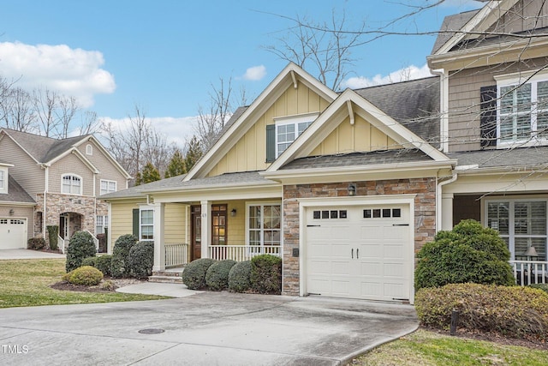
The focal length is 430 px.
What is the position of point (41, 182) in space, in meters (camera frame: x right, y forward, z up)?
(-15.47, 28.84, 0.06)

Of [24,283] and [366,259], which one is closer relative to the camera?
[366,259]

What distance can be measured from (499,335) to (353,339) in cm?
240

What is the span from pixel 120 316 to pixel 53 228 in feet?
75.3

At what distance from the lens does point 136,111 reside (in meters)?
38.7

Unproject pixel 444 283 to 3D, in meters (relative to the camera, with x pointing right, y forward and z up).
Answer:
(3.25, 8.26, -1.91)

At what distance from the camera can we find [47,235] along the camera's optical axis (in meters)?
28.1

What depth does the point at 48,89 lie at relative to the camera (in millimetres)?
38219

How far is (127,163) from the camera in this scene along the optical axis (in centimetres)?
4194

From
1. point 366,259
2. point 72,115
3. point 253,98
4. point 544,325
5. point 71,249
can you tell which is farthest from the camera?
point 72,115

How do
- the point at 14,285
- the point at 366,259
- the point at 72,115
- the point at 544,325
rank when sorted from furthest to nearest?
the point at 72,115
the point at 14,285
the point at 366,259
the point at 544,325

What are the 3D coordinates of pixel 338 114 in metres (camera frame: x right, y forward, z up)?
(1.68, 11.24, 1.78)

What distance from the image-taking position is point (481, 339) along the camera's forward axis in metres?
6.57

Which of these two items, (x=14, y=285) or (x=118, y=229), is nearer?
(x=14, y=285)

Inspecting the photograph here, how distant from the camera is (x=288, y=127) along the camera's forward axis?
1417 centimetres

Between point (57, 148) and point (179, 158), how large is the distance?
358 inches

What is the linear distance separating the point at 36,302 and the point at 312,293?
6430 mm

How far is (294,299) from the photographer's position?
1034 centimetres

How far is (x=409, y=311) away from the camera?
887 centimetres

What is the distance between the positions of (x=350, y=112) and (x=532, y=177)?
14.1 feet

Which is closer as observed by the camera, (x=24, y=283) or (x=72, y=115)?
(x=24, y=283)

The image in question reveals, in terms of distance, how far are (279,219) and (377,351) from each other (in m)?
8.37

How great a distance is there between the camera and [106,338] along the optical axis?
6270 mm
